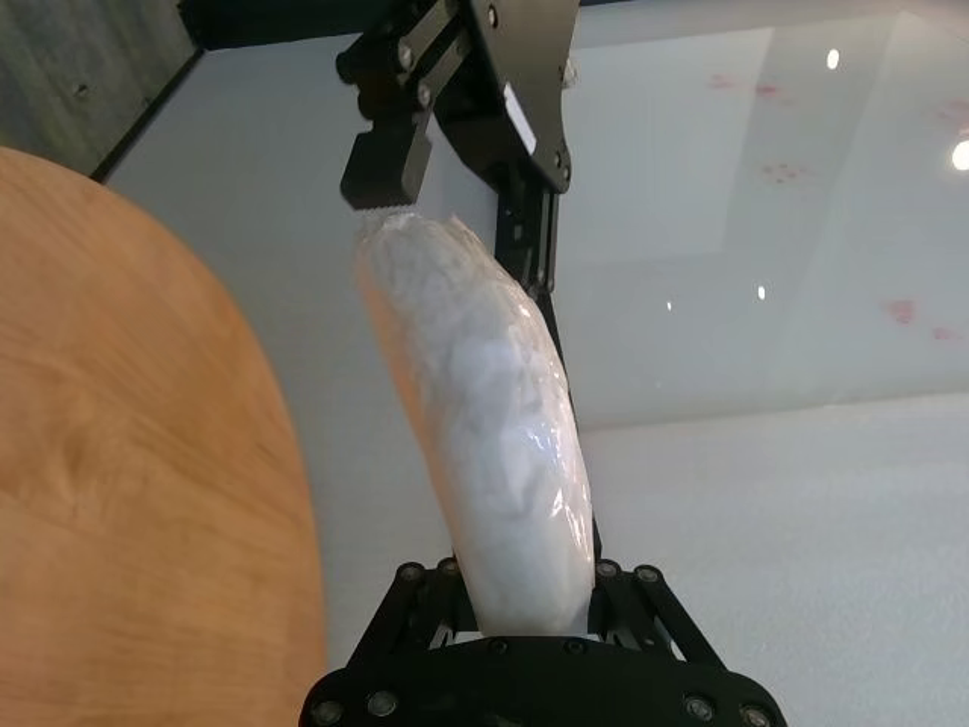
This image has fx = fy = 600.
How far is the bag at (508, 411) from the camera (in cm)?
14.4
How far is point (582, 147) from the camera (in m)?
1.32
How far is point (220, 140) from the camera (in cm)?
157.6
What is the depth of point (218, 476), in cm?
42.2
